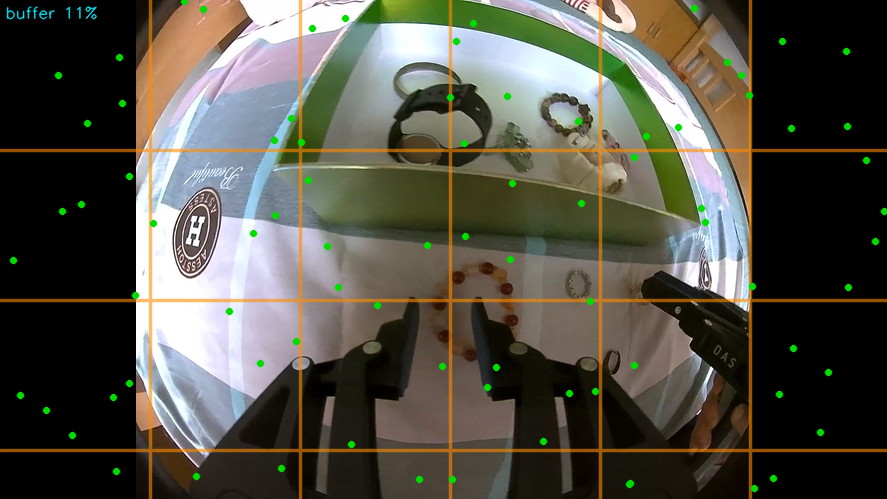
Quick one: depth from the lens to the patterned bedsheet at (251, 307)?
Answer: 120 mm
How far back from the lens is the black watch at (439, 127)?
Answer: 169 mm
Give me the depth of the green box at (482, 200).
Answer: 101 mm
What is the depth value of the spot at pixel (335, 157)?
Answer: 135 mm
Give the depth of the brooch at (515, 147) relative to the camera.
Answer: 163 mm
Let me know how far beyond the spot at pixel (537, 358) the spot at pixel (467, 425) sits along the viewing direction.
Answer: 52 mm
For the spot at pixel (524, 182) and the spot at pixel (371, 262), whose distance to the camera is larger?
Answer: the spot at pixel (371, 262)
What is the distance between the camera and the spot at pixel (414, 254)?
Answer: 144 mm
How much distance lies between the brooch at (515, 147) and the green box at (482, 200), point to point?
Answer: 90 mm
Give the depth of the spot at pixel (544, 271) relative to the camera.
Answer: 152 mm
